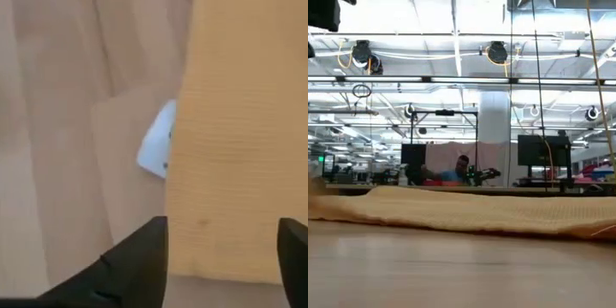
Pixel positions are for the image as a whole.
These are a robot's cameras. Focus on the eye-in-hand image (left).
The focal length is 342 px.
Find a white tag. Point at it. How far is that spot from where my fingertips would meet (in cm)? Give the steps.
Where the fingertips would meet: at (227, 230), depth ≈ 10.9 cm
White tag: at (158, 152), depth ≈ 20.4 cm
Ahead = object depth - fingertip depth = 20.4 - 10.9 = 9.5 cm
Right of the fingertips ≈ -3.2 cm
Down from the fingertips ≈ -3.1 cm
Total distance = sqrt(ahead^2 + right^2 + down^2) = sqrt(9.5^2 + (-3.2)^2 + (-3.1)^2) = 10.5 cm
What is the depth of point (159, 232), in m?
0.092
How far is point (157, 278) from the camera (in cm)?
8.5
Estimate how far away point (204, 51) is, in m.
0.206
